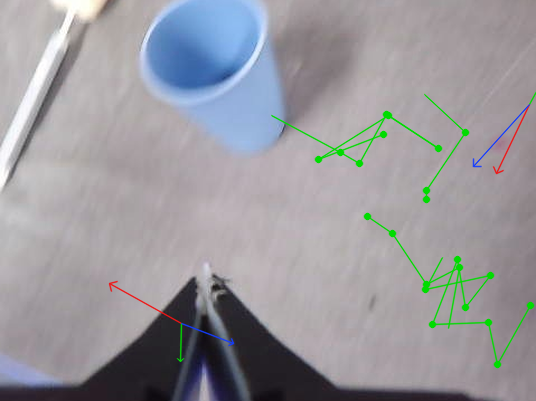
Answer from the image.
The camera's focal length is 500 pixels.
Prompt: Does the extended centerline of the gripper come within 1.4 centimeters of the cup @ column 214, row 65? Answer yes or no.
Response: no

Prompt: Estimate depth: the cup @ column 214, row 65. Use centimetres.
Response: The cup @ column 214, row 65 lies at roughly 38.1 centimeters from the camera.

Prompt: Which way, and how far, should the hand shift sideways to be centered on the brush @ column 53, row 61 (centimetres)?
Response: The side offset from the fingertips to the brush @ column 53, row 61 works out to 14.9 centimeters to the left.

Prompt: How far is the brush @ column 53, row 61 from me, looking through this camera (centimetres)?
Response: Along the camera's viewing axis, the brush @ column 53, row 61 is 49.9 centimeters out.

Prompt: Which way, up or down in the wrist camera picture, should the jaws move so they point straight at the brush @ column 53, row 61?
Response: In the wrist camera image, pointing straight at the brush @ column 53, row 61 requires the gripper to move up.

